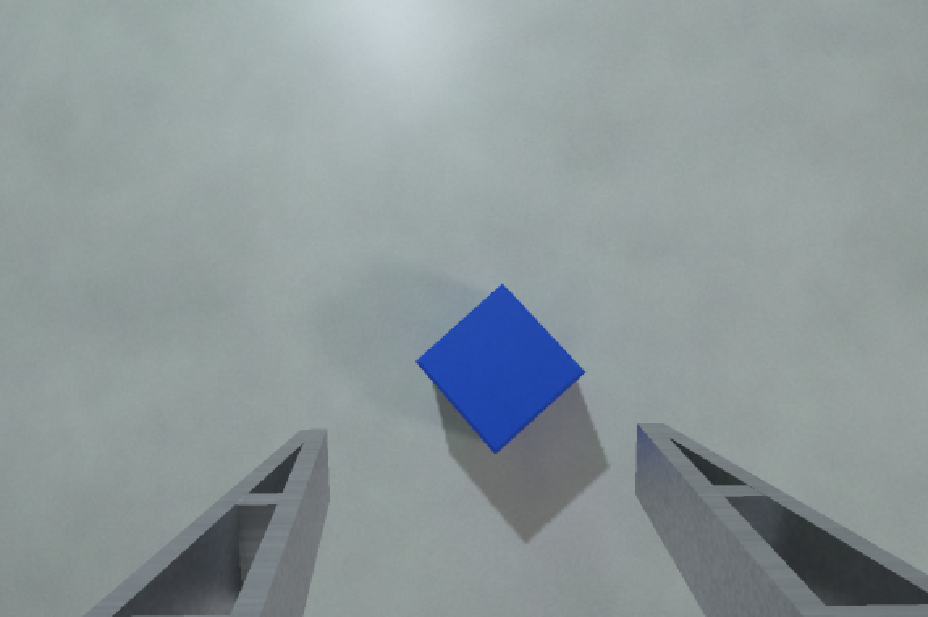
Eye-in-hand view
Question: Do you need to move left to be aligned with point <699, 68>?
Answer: no

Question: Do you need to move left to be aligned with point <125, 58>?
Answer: yes

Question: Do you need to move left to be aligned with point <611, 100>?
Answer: no

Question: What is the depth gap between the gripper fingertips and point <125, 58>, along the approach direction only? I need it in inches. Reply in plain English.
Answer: About 5.2in.

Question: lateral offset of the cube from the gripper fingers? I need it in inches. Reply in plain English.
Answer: Should be 0.4in to the right.

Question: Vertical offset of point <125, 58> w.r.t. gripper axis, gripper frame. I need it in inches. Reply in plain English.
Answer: Estimate: 3.3in up.

